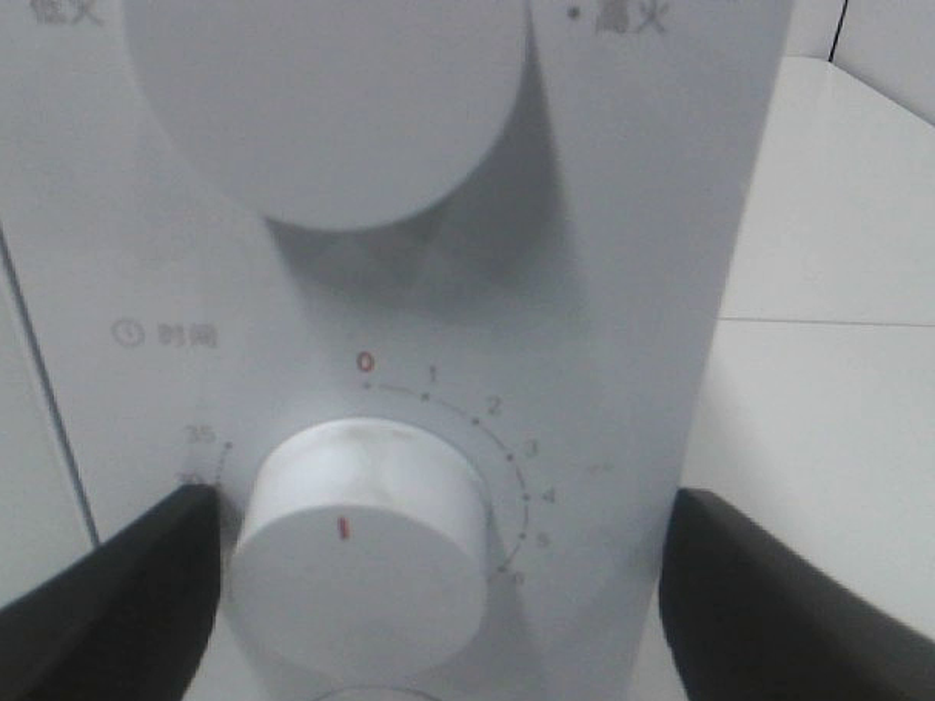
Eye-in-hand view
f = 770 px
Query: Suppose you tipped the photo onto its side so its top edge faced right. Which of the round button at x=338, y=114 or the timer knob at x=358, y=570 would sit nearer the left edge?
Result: the timer knob
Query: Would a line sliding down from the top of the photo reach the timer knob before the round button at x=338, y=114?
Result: no
